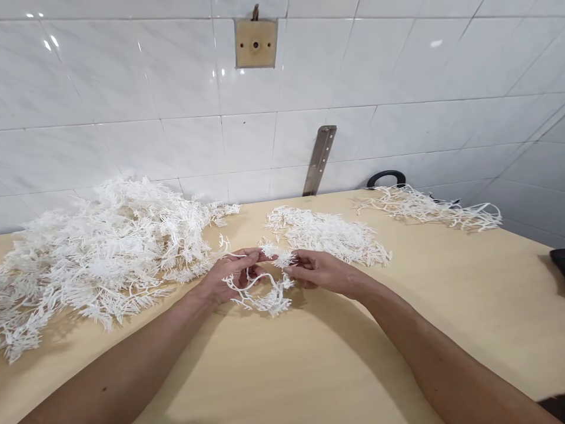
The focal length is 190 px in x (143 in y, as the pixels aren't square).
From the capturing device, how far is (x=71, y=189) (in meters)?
0.386

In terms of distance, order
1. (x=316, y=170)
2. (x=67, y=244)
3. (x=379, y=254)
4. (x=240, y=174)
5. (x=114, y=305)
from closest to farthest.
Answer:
(x=114, y=305)
(x=67, y=244)
(x=379, y=254)
(x=240, y=174)
(x=316, y=170)

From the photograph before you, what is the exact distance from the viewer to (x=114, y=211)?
1.140ft

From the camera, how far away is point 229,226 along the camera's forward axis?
52.3cm

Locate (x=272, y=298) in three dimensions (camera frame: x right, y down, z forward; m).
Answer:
(-0.017, 0.183, 0.306)

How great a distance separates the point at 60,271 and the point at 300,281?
18.86 inches

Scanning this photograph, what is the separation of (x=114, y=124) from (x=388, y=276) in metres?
0.744

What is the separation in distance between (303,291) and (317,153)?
0.523 metres

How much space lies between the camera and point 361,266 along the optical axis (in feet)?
1.539

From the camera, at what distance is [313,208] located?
678 mm

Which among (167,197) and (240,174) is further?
(240,174)

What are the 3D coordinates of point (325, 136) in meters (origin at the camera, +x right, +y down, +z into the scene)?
(0.117, -0.293, 0.610)

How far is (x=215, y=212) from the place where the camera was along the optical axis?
557 mm

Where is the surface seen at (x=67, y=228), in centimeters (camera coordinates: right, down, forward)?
(-46.7, 5.0, 29.6)

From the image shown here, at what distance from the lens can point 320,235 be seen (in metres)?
0.503

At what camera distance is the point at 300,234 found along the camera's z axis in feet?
1.708

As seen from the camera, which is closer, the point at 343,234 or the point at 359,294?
the point at 359,294

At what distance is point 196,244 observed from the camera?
40.7 centimetres

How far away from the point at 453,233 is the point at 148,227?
2.539 feet

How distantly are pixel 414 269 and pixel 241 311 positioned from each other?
0.379 metres

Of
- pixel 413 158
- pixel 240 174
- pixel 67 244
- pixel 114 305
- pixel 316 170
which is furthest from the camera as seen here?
pixel 413 158

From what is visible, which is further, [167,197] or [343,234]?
[343,234]

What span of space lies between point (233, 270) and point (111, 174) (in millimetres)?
479
